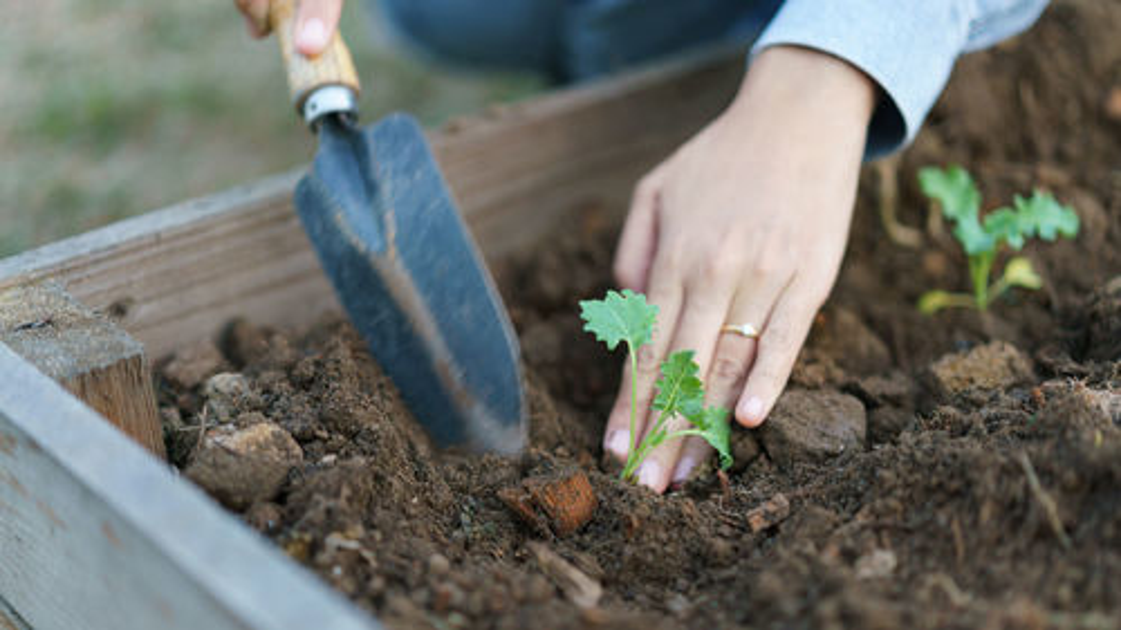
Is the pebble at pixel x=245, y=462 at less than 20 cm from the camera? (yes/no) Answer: no
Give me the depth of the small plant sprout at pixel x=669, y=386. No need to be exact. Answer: 55 cm
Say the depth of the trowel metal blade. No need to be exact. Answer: 59 cm
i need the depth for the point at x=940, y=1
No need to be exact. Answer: 63 cm
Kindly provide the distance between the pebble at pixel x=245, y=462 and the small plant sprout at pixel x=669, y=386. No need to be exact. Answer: 15 cm
